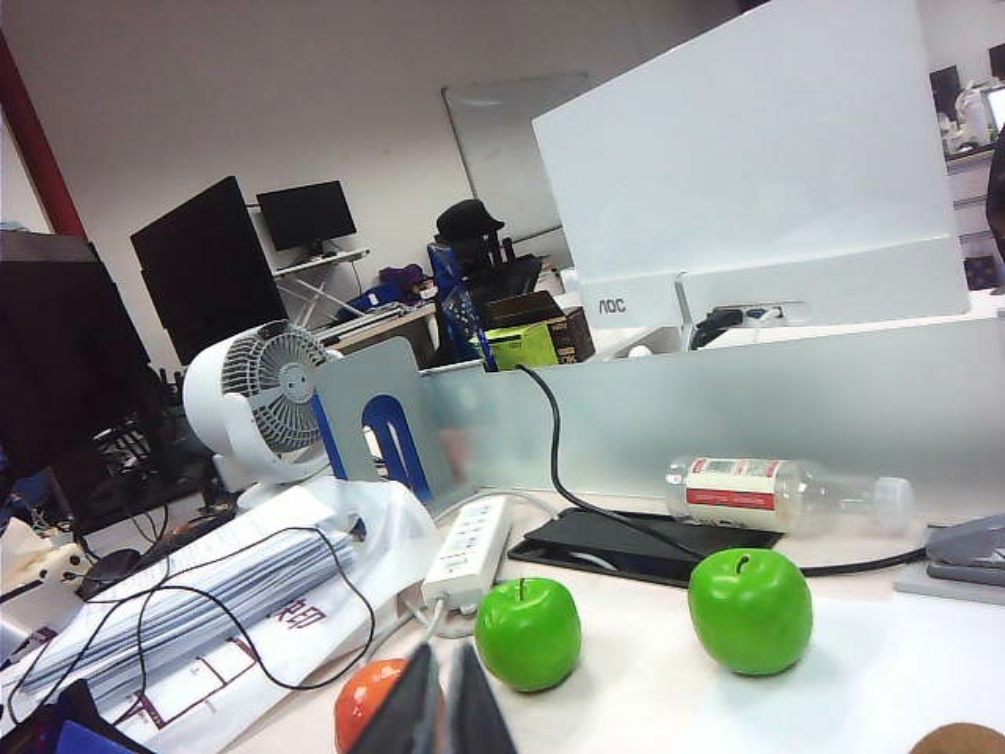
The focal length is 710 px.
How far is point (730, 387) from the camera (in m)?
0.678
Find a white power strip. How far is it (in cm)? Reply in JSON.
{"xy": [462, 574], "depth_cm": 65.9}
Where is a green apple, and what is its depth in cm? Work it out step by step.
Pixel: (748, 596)
Edges: (749, 549), (749, 674)
Apparent size = 674 − 549 = 125 px
Physical size ≈ 7.9 cm
Depth = focal length × physical size ÷ apparent size = 710 × 7.9 ÷ 125 = 44.9 cm
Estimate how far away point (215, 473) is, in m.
1.306
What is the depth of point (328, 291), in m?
4.503
